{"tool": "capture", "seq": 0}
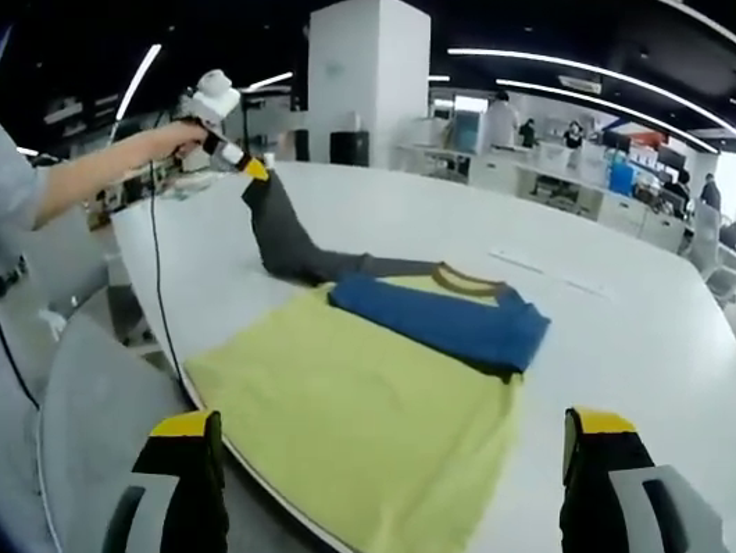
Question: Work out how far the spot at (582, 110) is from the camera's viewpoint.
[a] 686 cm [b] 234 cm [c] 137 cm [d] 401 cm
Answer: [d]

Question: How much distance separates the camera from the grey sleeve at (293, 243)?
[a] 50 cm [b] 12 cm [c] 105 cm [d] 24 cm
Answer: [a]

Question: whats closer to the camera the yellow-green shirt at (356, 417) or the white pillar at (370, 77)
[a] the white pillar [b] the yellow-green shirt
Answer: [b]

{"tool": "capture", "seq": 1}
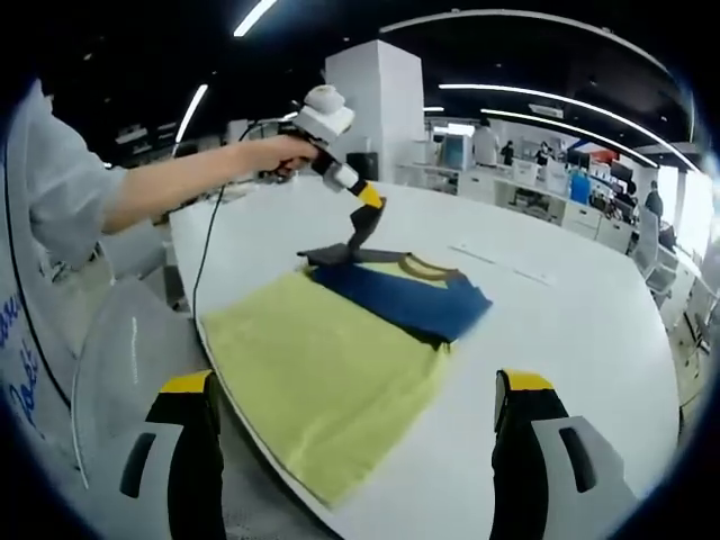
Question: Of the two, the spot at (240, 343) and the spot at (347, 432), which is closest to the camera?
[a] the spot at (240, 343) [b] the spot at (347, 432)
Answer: [b]

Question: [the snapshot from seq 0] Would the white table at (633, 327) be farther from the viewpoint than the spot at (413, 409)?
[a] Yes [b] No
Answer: [a]

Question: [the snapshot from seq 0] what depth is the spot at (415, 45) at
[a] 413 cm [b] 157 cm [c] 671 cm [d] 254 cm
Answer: [d]

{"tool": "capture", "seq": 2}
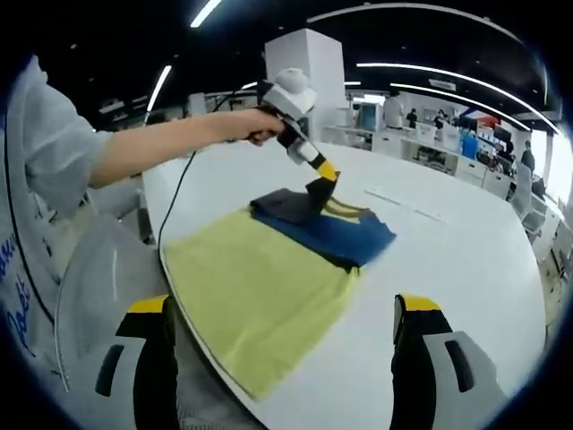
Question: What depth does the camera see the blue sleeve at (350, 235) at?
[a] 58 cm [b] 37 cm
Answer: [b]

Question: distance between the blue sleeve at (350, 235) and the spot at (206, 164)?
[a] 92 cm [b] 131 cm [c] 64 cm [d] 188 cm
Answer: [a]

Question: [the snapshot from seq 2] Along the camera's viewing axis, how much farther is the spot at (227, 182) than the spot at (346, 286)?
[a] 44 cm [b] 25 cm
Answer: [a]

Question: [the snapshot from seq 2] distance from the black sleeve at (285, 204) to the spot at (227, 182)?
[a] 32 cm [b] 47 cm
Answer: [a]

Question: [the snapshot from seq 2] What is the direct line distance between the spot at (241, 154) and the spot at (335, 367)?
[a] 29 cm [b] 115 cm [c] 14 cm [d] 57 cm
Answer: [b]

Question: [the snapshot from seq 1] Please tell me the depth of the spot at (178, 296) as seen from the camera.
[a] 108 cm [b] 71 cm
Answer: [a]

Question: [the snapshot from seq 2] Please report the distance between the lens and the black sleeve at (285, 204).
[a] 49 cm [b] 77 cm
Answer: [a]

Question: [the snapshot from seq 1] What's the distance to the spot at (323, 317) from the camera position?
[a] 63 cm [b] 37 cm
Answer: [b]

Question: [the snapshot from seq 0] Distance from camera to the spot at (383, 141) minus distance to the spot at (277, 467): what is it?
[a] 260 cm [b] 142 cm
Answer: [a]

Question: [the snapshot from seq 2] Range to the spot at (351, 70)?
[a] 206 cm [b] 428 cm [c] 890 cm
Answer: [b]

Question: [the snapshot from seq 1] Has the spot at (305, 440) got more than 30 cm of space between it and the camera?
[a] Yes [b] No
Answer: [b]

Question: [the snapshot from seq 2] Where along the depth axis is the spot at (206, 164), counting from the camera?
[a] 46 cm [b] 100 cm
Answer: [b]

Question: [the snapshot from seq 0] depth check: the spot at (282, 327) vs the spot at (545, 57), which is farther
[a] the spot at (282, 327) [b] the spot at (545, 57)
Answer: [b]

